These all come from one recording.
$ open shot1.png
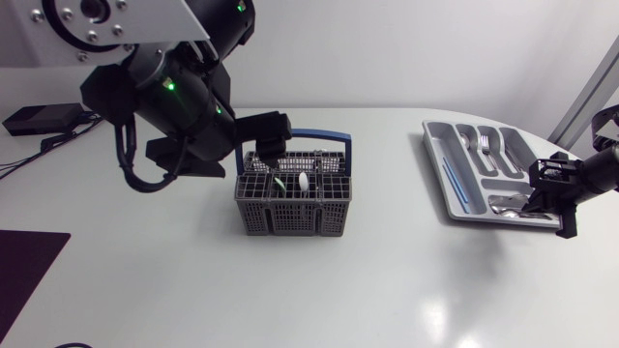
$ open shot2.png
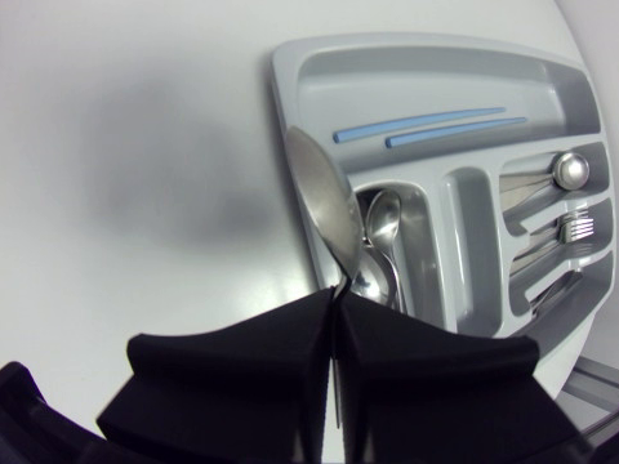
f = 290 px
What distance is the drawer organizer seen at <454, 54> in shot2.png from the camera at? 15.9 centimeters
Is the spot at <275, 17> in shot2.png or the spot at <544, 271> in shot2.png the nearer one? the spot at <275, 17> in shot2.png
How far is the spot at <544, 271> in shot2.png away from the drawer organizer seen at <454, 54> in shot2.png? 22.1 centimeters
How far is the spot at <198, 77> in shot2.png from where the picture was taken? 16.0 centimeters
